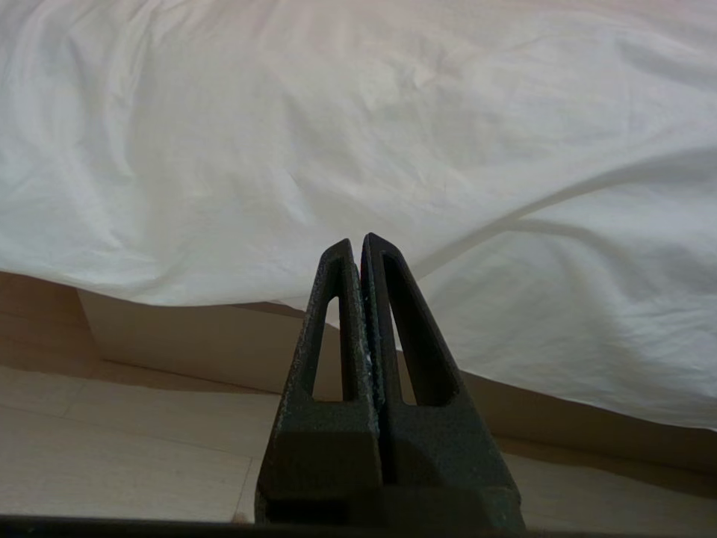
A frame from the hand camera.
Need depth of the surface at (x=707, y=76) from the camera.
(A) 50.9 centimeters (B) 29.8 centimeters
A
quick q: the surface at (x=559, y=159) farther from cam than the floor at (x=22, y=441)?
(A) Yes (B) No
B
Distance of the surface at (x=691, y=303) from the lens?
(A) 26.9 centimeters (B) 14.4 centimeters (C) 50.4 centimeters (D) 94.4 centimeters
C
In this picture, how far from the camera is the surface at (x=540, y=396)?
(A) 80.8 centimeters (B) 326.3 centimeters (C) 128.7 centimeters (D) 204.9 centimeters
A
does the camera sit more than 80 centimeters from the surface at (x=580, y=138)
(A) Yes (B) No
B
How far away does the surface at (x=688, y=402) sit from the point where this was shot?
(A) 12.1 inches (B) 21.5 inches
B
